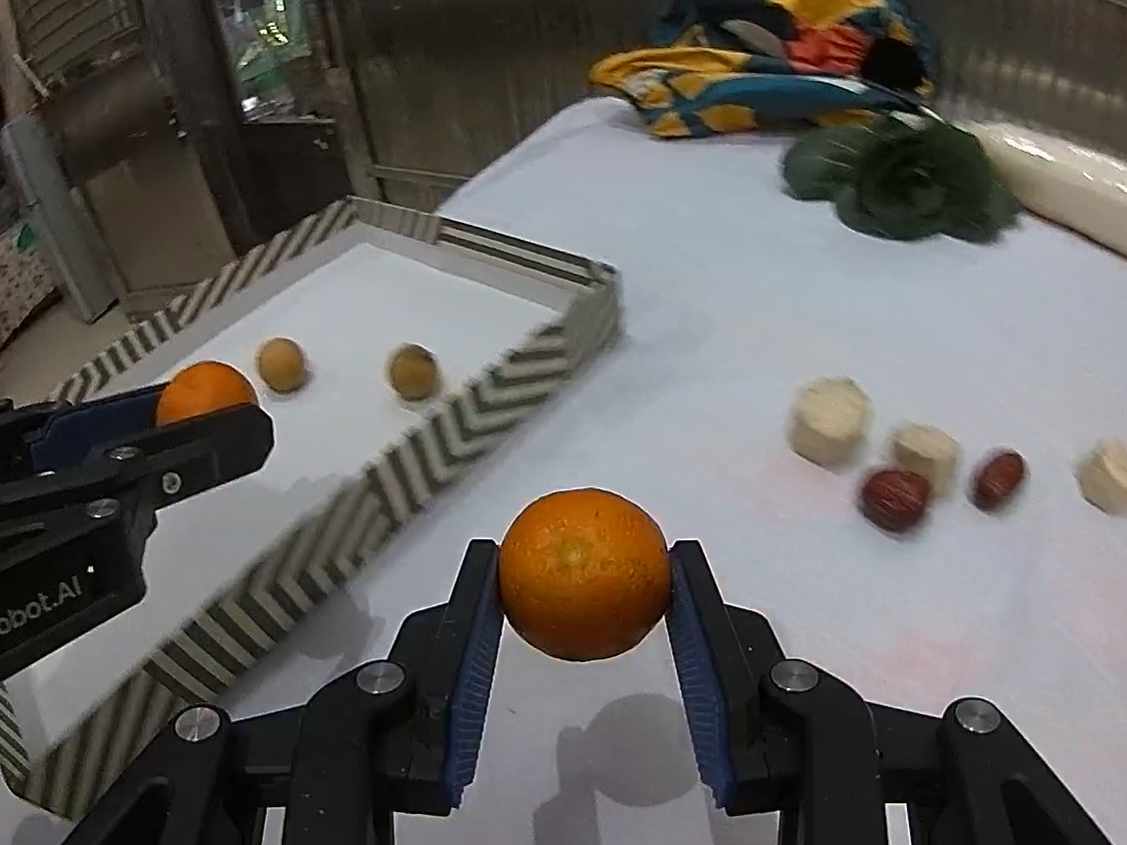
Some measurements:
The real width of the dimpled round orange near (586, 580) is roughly 1.2 in.
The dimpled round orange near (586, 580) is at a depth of 4.1 in.
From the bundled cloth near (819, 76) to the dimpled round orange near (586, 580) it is 19.9 in.
